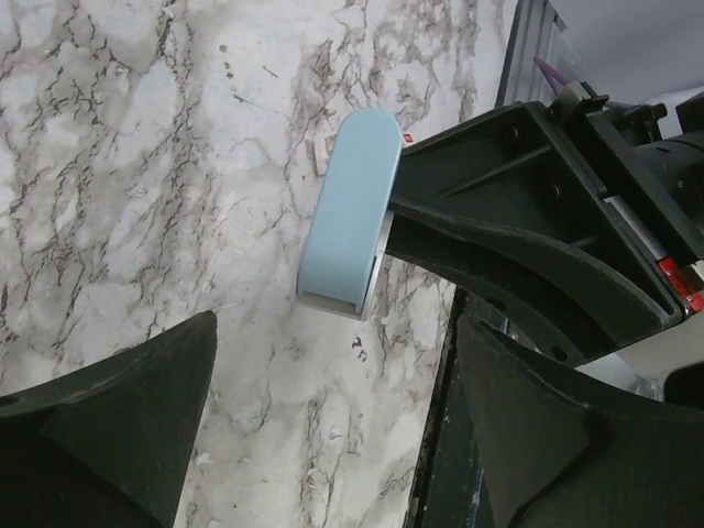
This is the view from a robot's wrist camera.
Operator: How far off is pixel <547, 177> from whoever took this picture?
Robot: 0.168 metres
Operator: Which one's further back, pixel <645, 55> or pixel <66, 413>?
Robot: pixel <645, 55>
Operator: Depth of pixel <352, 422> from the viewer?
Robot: 0.320 metres
